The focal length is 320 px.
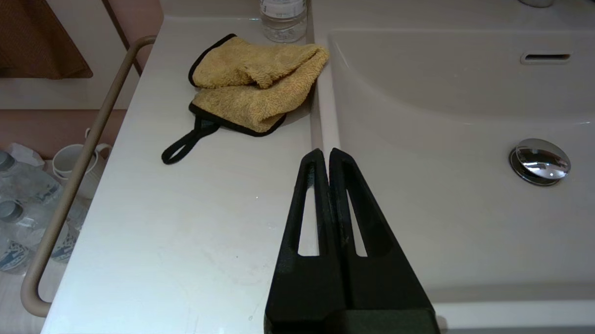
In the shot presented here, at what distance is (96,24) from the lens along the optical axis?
535 mm

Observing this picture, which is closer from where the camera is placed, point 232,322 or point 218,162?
point 232,322

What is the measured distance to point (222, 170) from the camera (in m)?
0.324

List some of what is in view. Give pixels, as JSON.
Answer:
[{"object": "clear bottle", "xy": [282, 15]}]

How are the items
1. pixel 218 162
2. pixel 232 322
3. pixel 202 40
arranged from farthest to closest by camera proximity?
pixel 202 40
pixel 218 162
pixel 232 322

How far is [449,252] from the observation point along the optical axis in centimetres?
32.4

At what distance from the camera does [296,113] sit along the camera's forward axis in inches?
14.72

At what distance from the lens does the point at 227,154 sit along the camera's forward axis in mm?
336

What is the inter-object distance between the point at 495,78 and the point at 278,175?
0.327 meters

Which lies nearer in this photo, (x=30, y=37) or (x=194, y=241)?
(x=194, y=241)

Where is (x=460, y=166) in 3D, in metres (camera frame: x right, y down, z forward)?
(0.210, -0.001, 0.405)

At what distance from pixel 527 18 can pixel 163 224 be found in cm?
48.8

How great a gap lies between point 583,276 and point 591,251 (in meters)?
0.036

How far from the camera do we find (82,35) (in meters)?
0.557

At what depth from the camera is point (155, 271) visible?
0.261 meters

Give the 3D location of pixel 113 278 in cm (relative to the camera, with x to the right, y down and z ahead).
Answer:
(-15.1, 9.2, 25.7)

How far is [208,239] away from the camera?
0.279 meters

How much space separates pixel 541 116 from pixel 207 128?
18.07 inches
